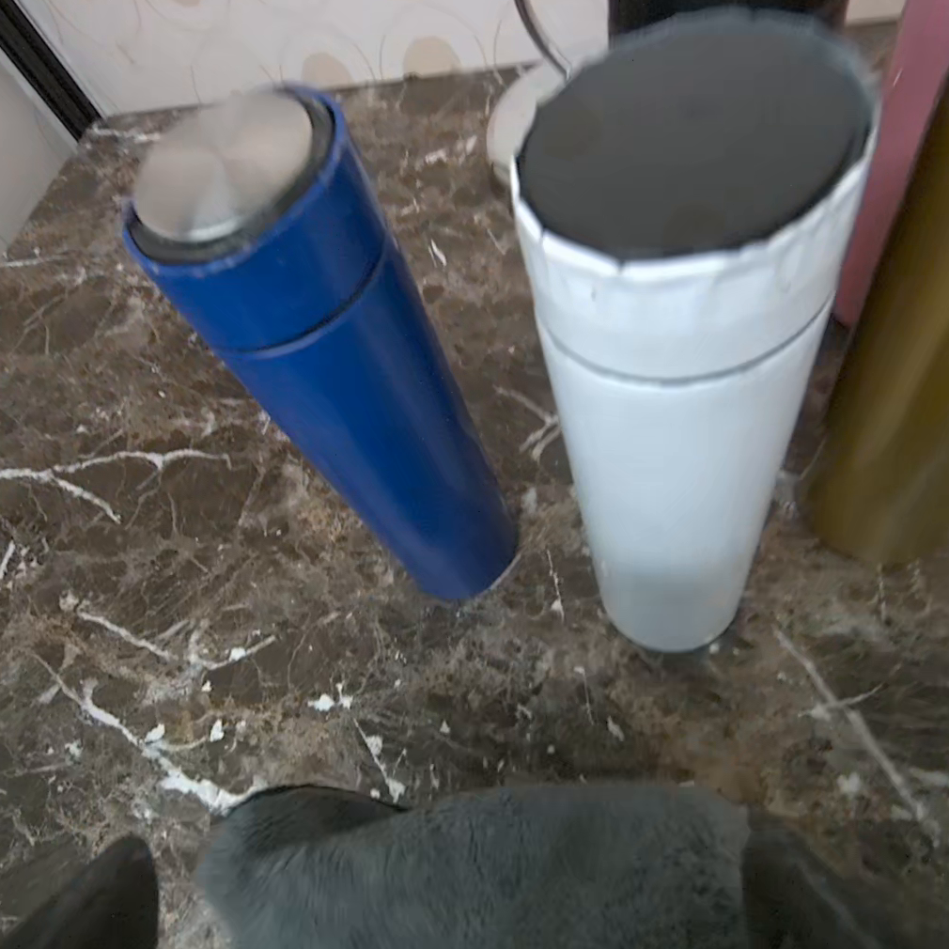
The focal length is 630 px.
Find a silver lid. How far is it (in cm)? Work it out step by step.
Pixel: (230, 158)
Edge pixels: (141, 222), (304, 108)
Apparent size = √((304 - 141)² + (222 - 108)²) = 199 px
Real size ≈ 4.8 cm
Distance = focal length · real size / apparent size = 630 · 4.8 / 199 = 15.2 cm
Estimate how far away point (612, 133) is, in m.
0.12
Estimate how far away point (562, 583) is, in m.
0.32
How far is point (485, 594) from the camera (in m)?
0.33
